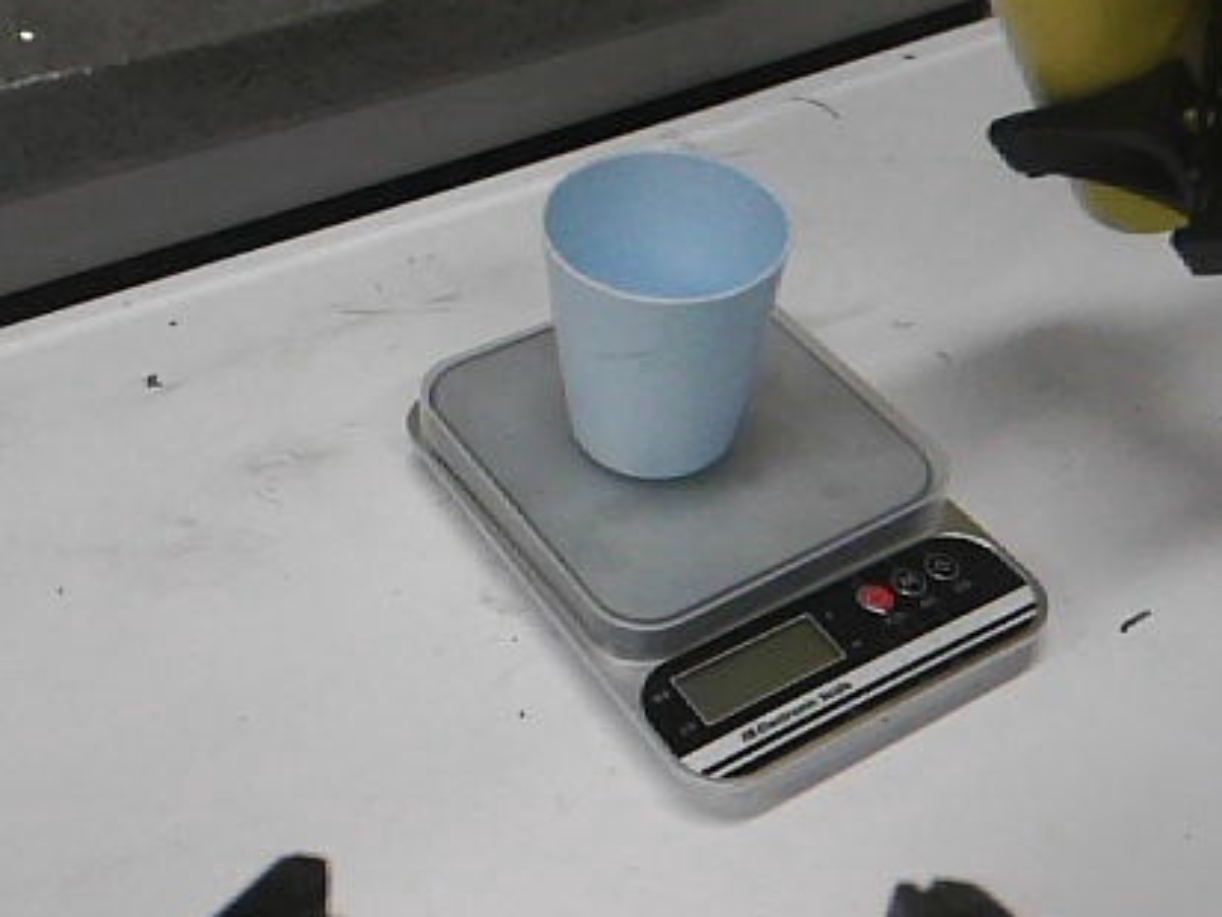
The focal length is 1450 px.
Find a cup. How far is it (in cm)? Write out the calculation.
Location: (670, 246)
Edge pixels: (667, 152), (667, 477)
Size in the image = 477 - 152 = 325 px
Real size ≈ 10.1 cm
Distance from the camera = focal length · real size / size in the image = 1450 · 10.1 / 325 = 45.1 cm
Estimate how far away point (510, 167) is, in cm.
67.4
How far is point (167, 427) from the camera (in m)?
0.54
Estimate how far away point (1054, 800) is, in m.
0.45
